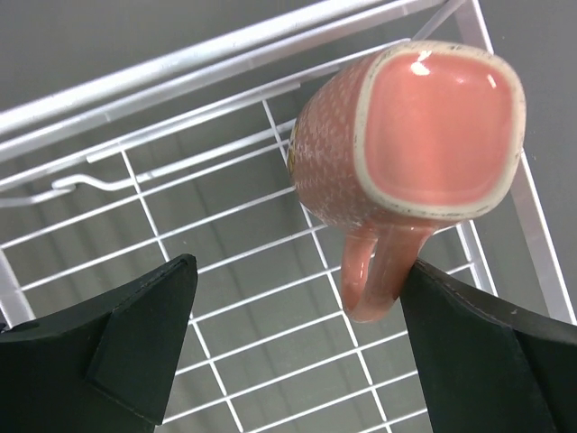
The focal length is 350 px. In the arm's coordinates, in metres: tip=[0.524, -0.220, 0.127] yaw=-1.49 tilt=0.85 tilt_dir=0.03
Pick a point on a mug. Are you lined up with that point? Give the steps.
Mug: pixel (406, 148)
Going straight down, the gripper lands at: (288, 241)
Offset right in the picture: about 0.028 m
Offset up in the picture: about 0.040 m
Picture right, in the arm's axes = (cos(yaw), sin(yaw)) = (cos(-1.49), sin(-1.49)) = (0.081, -0.997)
Picture up, in the arm's axes = (-sin(yaw), cos(yaw)) = (0.997, 0.081)
Move = offset right * picture right + offset up * picture up = 0.028 * (0.081, -0.997) + 0.040 * (0.997, 0.081) = (0.042, -0.025) m
Goal = tip + move = (0.524, -0.220) + (0.042, -0.025) = (0.566, -0.245) m
Length of the move = sqrt(0.042^2 + (-0.025)^2) = 0.049 m
Lined up (within 0.02 m)? 0.049 >= 0.02, so no
